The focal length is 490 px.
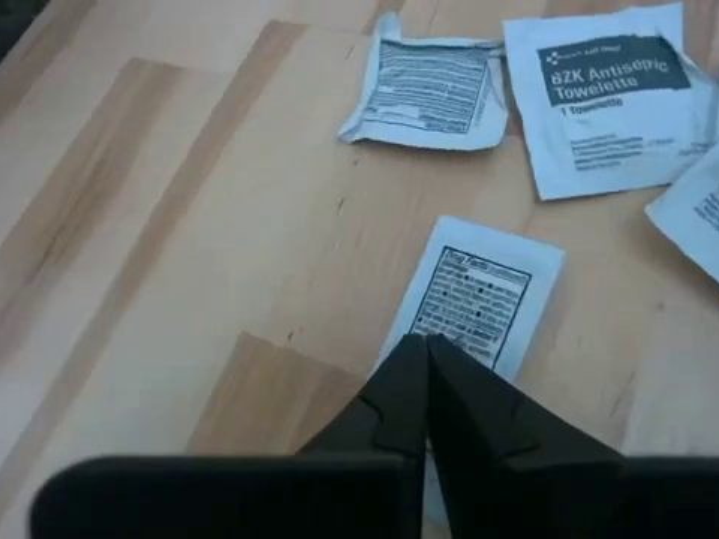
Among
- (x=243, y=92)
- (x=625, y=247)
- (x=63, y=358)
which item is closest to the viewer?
(x=625, y=247)

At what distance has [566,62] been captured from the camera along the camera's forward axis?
130mm

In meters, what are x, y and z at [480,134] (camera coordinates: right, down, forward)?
(0.032, -0.036, 0.127)

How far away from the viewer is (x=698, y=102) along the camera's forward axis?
11.8cm

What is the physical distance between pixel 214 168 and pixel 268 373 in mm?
64

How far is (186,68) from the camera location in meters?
0.161

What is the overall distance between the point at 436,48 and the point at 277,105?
0.050 meters

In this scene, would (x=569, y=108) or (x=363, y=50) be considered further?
(x=363, y=50)

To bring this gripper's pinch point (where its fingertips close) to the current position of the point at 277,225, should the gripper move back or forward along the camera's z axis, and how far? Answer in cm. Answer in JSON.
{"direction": "forward", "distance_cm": 2.4}

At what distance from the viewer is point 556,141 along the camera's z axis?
122 mm

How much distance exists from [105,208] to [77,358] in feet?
0.147

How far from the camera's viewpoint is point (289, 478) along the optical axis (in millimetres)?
35

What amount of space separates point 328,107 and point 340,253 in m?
0.047

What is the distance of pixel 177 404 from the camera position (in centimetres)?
12.0

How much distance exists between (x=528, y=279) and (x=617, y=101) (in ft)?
0.179

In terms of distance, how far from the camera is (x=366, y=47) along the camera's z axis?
0.485 feet

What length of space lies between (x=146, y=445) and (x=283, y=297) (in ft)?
0.158

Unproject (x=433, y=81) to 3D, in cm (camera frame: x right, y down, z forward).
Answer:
(2.1, -5.3, 13.6)

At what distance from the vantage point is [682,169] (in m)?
0.112

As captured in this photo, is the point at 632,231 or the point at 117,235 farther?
the point at 117,235

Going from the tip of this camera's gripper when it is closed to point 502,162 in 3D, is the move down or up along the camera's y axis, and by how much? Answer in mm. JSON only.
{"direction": "up", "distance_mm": 47}

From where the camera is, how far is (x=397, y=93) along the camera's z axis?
0.137 m

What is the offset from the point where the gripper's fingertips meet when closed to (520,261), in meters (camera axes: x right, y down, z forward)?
(0.023, -0.021, 0.005)

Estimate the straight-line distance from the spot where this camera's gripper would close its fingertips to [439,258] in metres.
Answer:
0.024

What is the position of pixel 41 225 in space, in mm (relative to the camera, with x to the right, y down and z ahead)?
(-96, -13, 150)

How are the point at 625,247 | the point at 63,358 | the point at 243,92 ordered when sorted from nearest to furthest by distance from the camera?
1. the point at 625,247
2. the point at 63,358
3. the point at 243,92
